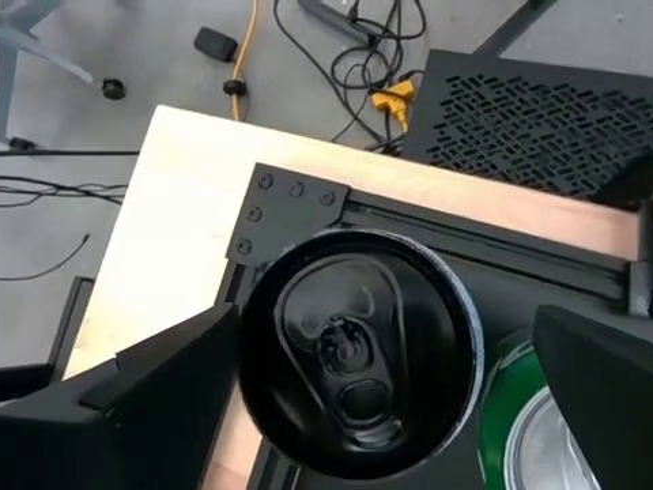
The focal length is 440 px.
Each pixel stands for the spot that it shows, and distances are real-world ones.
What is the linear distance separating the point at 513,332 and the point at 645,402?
149 mm

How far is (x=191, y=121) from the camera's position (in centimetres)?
30.8

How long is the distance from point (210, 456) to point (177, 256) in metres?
0.121

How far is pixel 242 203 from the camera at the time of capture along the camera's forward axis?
0.856ft

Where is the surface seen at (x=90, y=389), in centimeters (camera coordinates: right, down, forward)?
(-3.4, 2.1, 6.4)

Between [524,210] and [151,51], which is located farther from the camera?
[151,51]

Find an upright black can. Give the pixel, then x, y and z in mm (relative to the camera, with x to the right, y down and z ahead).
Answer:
[357, 350], at (7, 23, 95)

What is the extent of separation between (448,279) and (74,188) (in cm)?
154.1

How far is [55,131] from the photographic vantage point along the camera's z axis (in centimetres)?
150.0

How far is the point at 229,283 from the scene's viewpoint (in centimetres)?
25.7

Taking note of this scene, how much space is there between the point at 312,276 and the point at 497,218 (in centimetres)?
17.0

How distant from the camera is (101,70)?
58.20 inches

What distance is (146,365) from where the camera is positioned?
71mm

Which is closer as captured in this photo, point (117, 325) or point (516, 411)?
point (516, 411)

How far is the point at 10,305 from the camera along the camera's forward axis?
1420 millimetres

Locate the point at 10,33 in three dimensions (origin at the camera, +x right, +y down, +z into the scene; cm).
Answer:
(-94.2, -63.1, 135.2)

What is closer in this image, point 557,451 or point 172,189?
point 557,451

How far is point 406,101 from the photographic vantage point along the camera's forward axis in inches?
43.50
